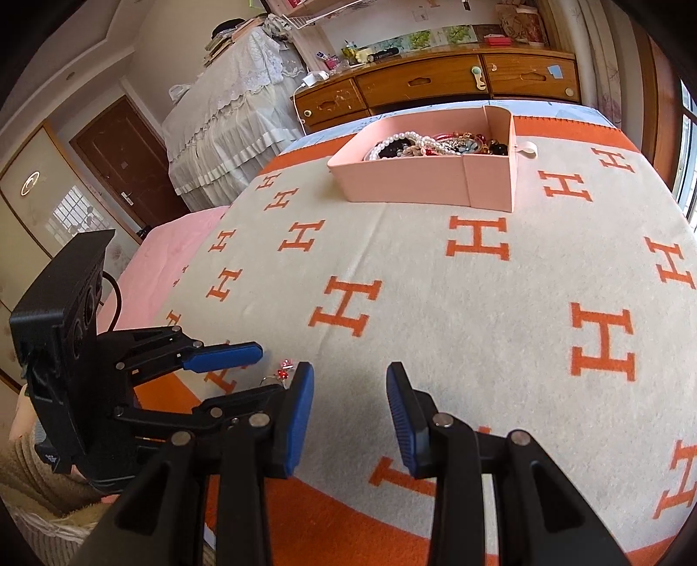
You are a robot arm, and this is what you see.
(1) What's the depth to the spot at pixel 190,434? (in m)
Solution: That's 0.067 m.
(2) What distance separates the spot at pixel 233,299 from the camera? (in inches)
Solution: 10.1 in or so.
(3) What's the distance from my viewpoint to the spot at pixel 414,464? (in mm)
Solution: Around 66 mm.
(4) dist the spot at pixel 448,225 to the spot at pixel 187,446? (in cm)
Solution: Roughly 20.8 cm in a straight line.
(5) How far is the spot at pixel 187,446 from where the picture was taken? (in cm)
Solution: 6.1 cm.
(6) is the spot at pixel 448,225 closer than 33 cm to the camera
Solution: yes
